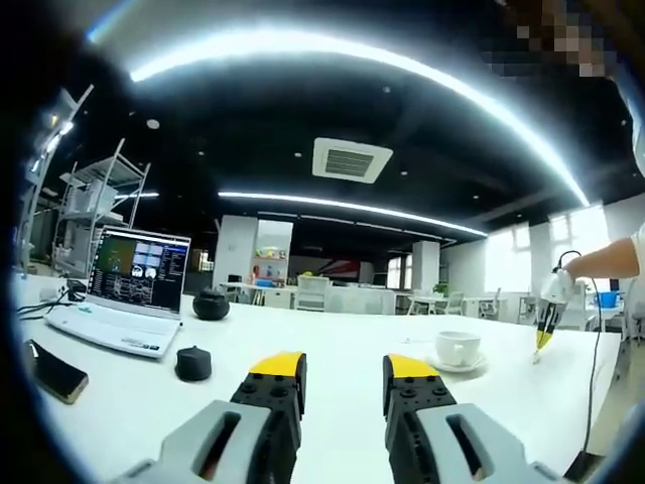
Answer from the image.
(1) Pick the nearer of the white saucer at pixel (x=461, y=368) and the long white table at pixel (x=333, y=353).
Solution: the white saucer
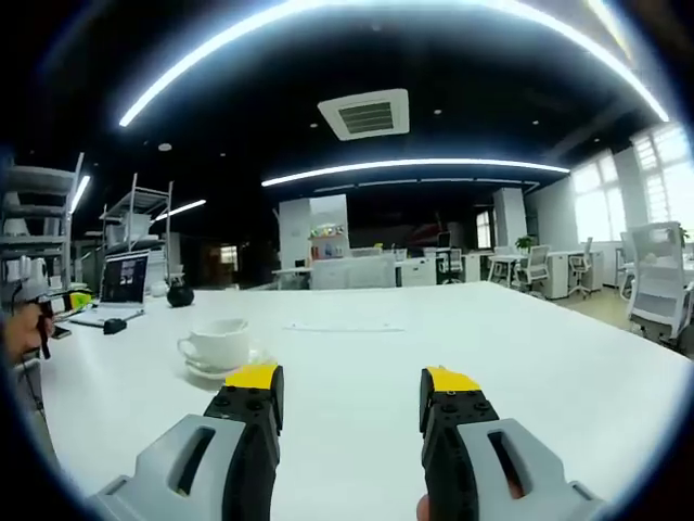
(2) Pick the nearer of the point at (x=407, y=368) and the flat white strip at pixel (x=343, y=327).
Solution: the point at (x=407, y=368)
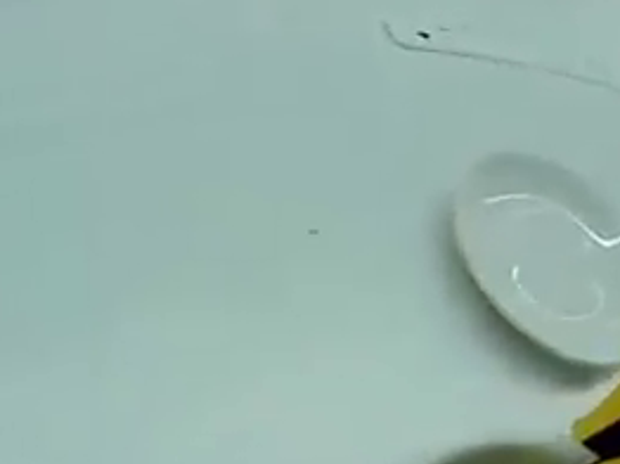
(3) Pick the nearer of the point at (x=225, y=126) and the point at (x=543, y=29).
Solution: the point at (x=225, y=126)
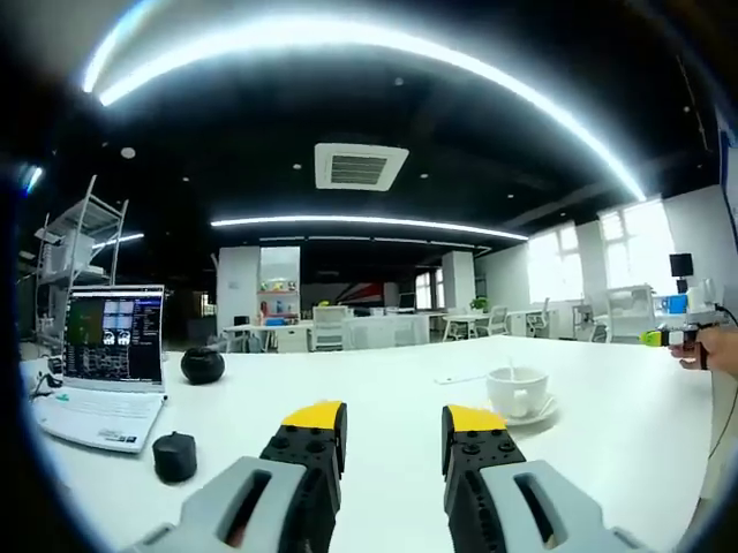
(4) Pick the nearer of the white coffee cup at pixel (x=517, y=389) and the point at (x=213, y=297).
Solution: the white coffee cup at pixel (x=517, y=389)
